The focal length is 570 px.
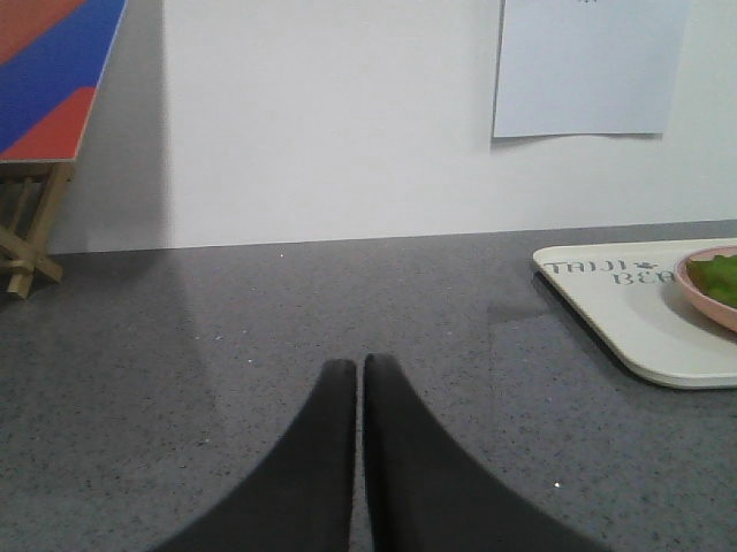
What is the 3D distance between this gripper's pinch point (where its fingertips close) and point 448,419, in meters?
0.247

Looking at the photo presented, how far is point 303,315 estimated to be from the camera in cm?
50.7

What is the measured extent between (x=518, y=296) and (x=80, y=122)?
1.369 ft

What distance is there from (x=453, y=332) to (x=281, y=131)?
364 mm

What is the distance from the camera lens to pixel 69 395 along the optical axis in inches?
15.91

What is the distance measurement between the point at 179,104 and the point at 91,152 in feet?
0.415

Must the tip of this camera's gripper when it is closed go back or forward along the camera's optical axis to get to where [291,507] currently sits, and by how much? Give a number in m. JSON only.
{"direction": "back", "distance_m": 0.054}

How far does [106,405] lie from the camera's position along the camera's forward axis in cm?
38.9

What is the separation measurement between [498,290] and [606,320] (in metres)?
0.104

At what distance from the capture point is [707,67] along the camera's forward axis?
67.4 centimetres

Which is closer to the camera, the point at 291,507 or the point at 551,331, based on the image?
the point at 291,507

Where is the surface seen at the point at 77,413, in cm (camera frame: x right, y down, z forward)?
(-18.6, 10.7, 38.2)

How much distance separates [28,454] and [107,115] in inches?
18.30

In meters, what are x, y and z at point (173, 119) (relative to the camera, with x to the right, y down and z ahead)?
(-0.223, -0.163, 0.694)

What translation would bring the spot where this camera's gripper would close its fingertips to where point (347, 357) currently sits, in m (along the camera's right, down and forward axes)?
(-0.008, 0.049, 0.308)

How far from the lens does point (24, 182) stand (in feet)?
2.282

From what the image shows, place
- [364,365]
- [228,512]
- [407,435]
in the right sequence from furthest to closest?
[364,365], [407,435], [228,512]

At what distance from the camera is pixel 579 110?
688mm

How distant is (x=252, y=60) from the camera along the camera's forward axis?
67.4cm

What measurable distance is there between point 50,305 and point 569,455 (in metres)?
0.493

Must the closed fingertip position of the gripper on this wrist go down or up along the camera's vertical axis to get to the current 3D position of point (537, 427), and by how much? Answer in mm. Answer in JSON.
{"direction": "down", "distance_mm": 72}

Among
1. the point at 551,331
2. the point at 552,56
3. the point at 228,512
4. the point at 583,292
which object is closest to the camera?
the point at 228,512

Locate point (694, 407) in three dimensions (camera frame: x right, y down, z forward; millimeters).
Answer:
(206, 95, 352)

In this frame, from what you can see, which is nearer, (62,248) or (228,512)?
(228,512)

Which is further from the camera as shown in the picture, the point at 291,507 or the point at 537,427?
the point at 537,427

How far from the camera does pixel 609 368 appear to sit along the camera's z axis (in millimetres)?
401

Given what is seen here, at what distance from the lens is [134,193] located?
28.41 inches
